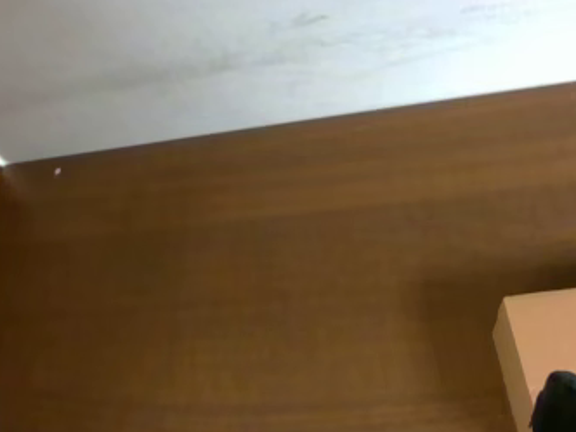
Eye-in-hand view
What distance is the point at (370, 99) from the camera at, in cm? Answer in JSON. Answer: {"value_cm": 77}
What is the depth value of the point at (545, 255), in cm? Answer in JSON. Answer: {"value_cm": 63}
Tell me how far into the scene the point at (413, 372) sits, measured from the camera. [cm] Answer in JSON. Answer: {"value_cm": 59}
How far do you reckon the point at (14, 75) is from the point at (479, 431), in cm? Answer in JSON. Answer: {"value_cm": 69}
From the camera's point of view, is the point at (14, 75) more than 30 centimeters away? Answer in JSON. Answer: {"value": true}
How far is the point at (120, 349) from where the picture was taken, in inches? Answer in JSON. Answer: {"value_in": 27}
